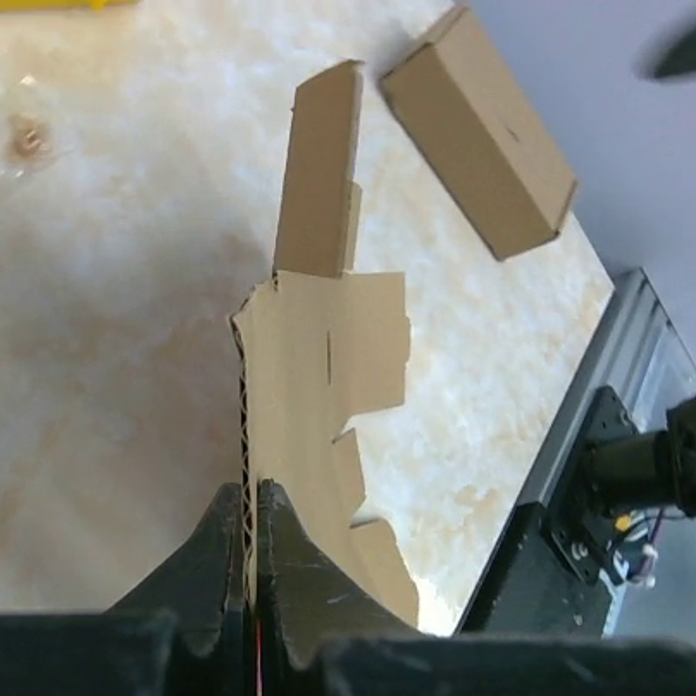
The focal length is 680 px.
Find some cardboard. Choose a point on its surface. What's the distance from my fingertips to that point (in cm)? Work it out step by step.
Where the fingertips would meet: at (254, 501), depth ≈ 14.9 cm
Cardboard: at (453, 95), depth ≈ 49.7 cm
Forward = object depth − fingertip depth = 49.7 − 14.9 = 34.8 cm
Right of the fingertips ≈ 15.1 cm
Down from the fingertips ≈ -25.6 cm
Distance = √(forward² + right² + down²) = √(34.8² + 15.1² + (-25.6)²) = 45.8 cm
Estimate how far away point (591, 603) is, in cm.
52.5
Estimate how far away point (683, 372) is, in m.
0.76
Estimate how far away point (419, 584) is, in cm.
42.2
